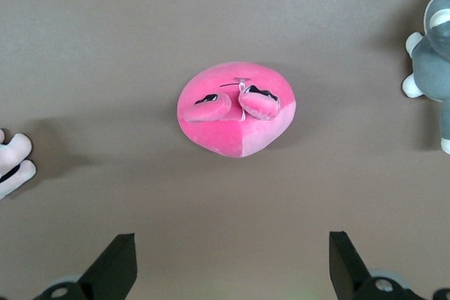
Prompt: Euclidean distance, fingertips → the ear at column 211, row 108, in inches? Number only.
Response: 10.0

Prompt: Euclidean distance, fingertips → the pink toy at column 236, row 106, in inches? Number only.
Response: 11.7

